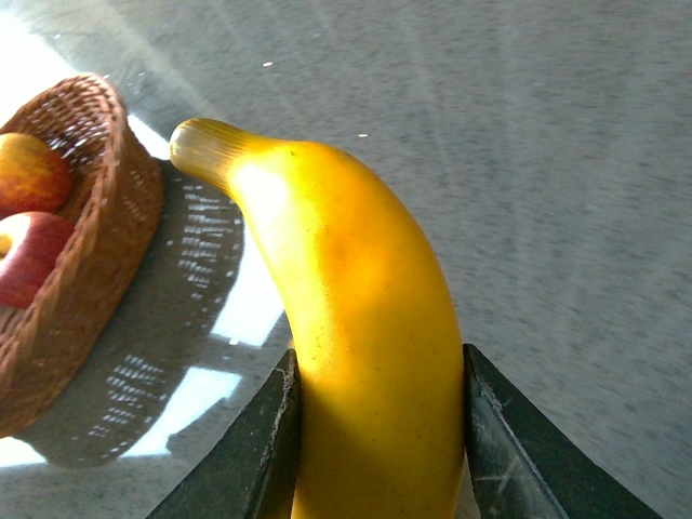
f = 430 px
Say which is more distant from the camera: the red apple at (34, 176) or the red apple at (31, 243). red apple at (34, 176)
